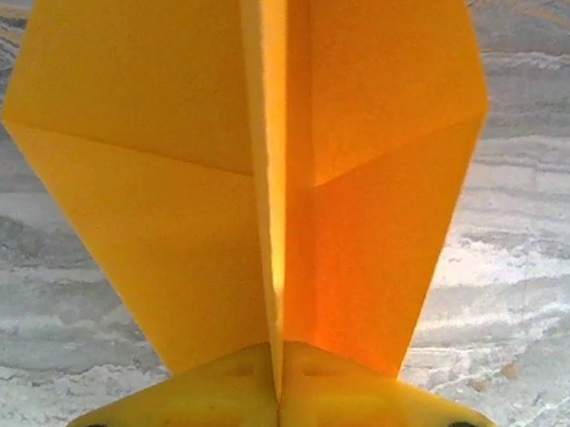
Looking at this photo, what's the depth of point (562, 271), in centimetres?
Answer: 12 centimetres
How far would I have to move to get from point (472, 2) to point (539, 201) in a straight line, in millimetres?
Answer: 43 millimetres
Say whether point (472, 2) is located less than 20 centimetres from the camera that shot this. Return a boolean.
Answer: True
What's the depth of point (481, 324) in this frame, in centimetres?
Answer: 12 centimetres
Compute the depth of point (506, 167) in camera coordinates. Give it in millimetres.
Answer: 105 millimetres
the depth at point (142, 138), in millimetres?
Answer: 80 millimetres
